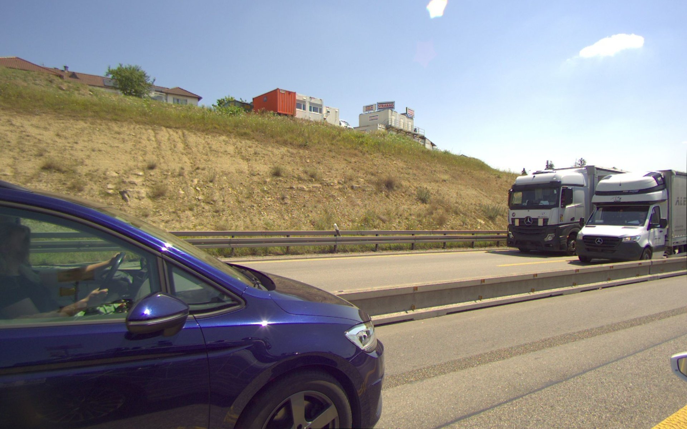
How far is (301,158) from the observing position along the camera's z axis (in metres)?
24.2

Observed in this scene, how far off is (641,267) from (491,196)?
21312mm

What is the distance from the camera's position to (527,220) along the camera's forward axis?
643 inches

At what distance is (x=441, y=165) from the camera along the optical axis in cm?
3251

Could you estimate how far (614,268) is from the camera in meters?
8.64

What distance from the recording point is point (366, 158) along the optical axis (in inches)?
1095

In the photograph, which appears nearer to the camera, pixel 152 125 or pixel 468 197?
pixel 152 125

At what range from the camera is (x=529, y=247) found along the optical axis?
1755 centimetres

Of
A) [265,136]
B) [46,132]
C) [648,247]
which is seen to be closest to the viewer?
[648,247]

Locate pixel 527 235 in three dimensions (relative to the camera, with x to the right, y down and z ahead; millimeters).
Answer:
(8371, 813, 16297)

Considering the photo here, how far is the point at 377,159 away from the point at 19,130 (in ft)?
70.6

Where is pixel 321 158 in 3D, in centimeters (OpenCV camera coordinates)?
(-179, -402, 2522)

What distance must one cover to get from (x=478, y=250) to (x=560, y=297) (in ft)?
31.3

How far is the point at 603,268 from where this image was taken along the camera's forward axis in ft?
27.4

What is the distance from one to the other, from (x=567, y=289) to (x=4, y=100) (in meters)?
26.0

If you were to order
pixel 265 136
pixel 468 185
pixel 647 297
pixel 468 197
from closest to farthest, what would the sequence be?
pixel 647 297, pixel 265 136, pixel 468 197, pixel 468 185

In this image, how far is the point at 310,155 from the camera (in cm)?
2503

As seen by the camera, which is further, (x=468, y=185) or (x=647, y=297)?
(x=468, y=185)

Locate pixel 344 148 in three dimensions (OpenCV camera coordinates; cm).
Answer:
(-14, -520, 2779)

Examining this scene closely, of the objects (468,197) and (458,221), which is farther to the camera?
(468,197)

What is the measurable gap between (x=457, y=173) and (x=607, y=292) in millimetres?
25827

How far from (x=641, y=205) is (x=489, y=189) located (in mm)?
18341

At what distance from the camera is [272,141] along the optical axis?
24.9m
